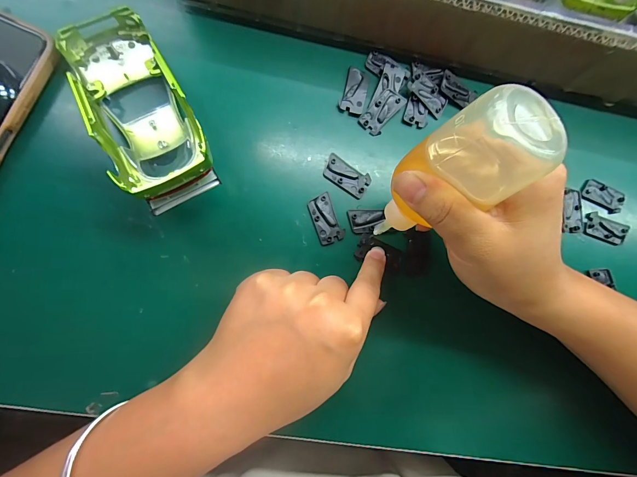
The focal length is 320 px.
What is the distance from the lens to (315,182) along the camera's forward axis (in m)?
0.223

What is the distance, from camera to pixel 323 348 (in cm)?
15.6

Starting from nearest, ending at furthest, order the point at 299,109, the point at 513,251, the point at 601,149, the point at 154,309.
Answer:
the point at 513,251
the point at 154,309
the point at 299,109
the point at 601,149

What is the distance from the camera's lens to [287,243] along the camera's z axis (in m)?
0.220

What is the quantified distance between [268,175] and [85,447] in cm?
18.0

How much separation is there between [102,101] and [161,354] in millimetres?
165

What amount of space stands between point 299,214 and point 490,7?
0.577ft

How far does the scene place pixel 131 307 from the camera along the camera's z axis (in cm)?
20.4

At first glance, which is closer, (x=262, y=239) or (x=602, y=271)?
(x=262, y=239)

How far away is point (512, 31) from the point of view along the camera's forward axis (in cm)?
20.8

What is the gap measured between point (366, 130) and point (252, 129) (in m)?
0.082

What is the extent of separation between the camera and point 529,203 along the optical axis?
5.66 inches

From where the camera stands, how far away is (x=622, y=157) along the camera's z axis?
25.4 centimetres

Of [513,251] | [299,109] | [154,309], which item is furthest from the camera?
[299,109]

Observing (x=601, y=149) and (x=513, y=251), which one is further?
(x=601, y=149)

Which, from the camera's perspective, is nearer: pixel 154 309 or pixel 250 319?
pixel 250 319

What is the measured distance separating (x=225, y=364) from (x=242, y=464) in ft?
0.877

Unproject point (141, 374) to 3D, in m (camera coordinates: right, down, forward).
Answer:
(-0.109, 0.084, 0.198)

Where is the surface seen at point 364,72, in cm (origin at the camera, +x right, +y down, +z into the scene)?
(3.4, -12.2, 23.5)

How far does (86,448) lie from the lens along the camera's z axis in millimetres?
160

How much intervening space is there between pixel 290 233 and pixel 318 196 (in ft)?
0.107

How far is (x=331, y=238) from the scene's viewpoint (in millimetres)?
220

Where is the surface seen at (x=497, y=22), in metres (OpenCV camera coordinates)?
(0.114, -0.138, 0.205)
